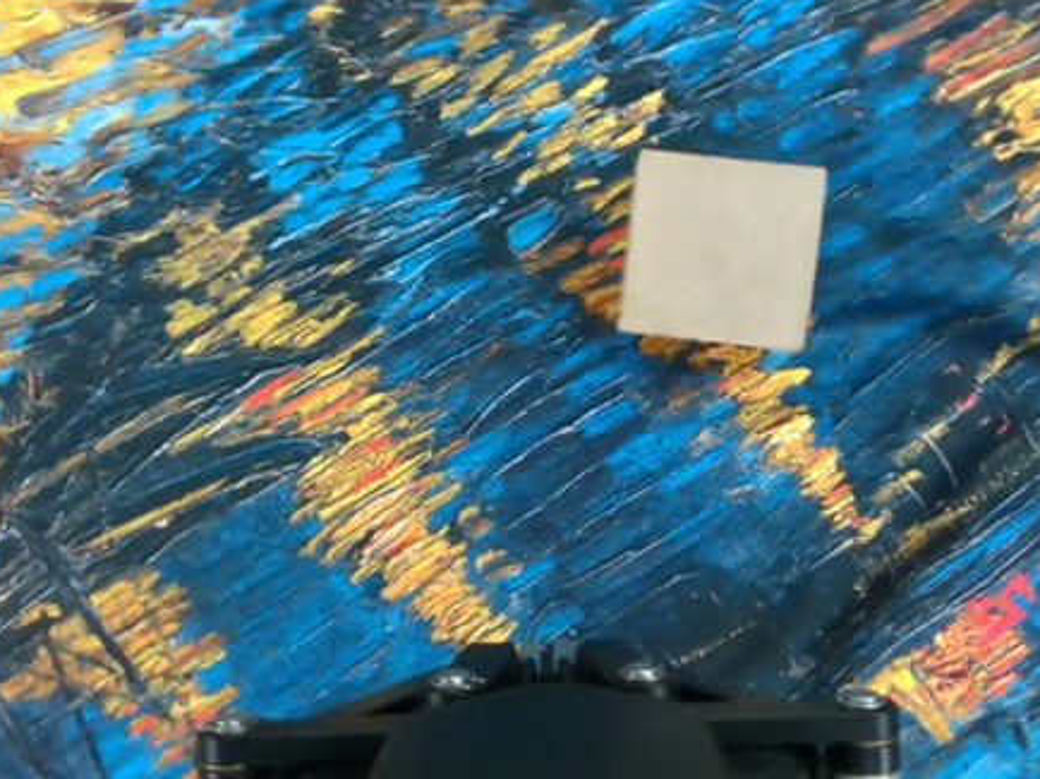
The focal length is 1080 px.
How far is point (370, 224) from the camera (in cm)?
40.4
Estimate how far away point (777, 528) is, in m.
0.407
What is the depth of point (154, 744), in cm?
42.1
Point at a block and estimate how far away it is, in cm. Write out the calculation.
Location: (724, 212)
Endpoints: (632, 241), (815, 260)
Apparent span = sqrt((815 - 632)^2 + (260 - 241)^2) = 184 px
Physical span: about 5.8 cm
Depth = focal length * physical span / apparent span = 1080 * 5.8 / 184 = 34.0 cm
